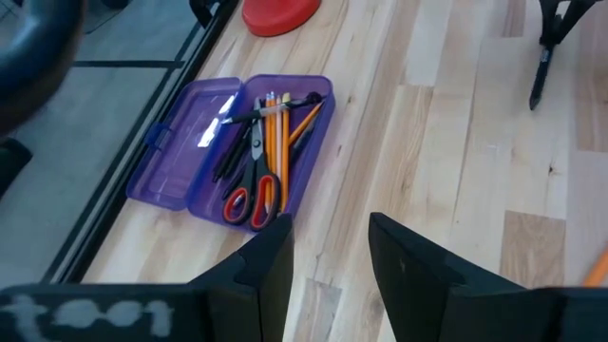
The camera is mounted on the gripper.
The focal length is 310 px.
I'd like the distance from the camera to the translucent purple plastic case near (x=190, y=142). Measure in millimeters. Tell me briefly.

The range from the camera to the translucent purple plastic case near (x=190, y=142) is 472mm.

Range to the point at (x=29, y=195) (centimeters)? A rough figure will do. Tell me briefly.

The estimated depth of the point at (x=29, y=195) from the camera is 204cm.

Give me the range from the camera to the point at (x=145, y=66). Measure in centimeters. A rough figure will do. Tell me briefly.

The point at (x=145, y=66) appears at a camera distance of 227cm.

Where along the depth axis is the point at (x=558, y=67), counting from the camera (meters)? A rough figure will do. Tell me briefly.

Measured from the camera, the point at (x=558, y=67) is 0.34m away.

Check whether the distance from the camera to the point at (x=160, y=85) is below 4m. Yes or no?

yes

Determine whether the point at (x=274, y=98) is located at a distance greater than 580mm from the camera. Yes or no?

no

